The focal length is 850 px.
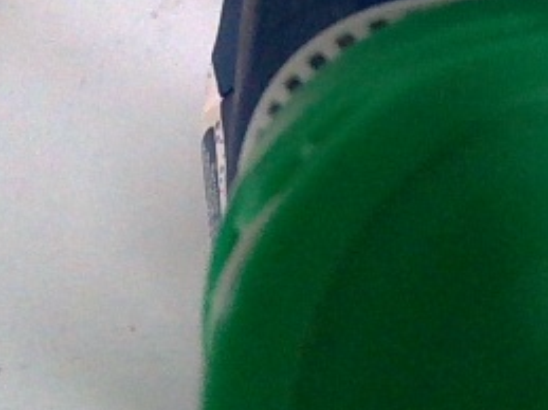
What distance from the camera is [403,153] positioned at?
0.06 metres

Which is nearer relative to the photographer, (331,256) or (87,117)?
(331,256)

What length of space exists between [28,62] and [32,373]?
0.336 feet

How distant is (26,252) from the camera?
267 mm

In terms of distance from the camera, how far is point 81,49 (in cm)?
28.6

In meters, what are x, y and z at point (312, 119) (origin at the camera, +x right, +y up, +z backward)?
(0.003, 0.007, -0.068)

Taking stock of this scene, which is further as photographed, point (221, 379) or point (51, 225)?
point (51, 225)

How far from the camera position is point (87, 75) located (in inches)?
11.15

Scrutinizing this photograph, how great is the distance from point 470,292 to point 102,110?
0.23m

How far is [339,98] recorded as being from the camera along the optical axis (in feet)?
0.22

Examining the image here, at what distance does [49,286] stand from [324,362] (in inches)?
8.33

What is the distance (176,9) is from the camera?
286mm

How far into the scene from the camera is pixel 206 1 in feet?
0.94

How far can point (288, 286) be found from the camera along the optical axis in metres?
0.06

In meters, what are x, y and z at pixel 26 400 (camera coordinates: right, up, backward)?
(-0.070, -0.055, -0.253)

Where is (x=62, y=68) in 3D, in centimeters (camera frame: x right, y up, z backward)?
(-7.0, 4.6, -28.5)

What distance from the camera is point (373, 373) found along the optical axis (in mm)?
64

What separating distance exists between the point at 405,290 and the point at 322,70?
0.02m
